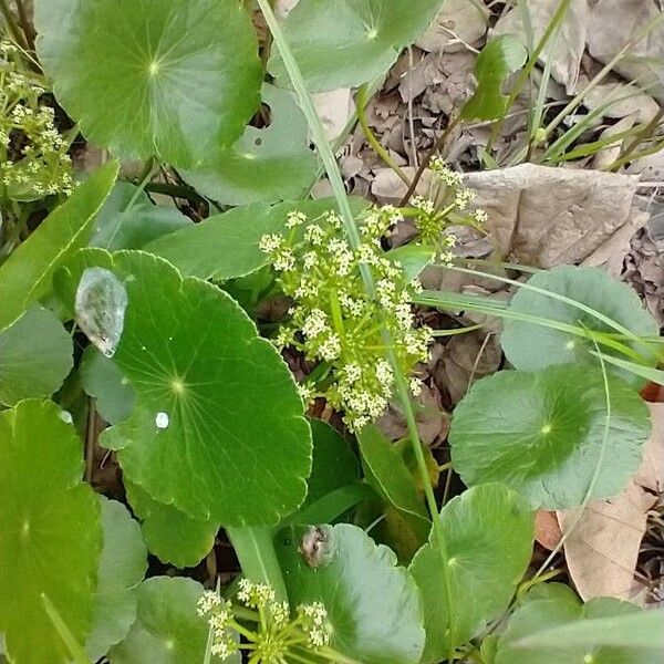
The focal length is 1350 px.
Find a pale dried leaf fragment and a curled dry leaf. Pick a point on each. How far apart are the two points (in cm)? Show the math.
Pale dried leaf fragment: pixel (553, 210), depth ≈ 44.2 cm
Curled dry leaf: pixel (615, 527), depth ≈ 42.4 cm
Gap across the image ≈ 10.2 cm
Depth gap = 44.2 − 42.4 = 1.8 cm
Distance = √(gap across the image² + depth gap²) = √(10.2² + 1.8²) = 10.4 cm
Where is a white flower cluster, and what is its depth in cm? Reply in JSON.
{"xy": [346, 311], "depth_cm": 34.8}
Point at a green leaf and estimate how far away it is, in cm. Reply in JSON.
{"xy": [205, 403], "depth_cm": 35.3}
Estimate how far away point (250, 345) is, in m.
0.342
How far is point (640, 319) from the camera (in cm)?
41.0
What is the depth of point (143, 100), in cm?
38.1
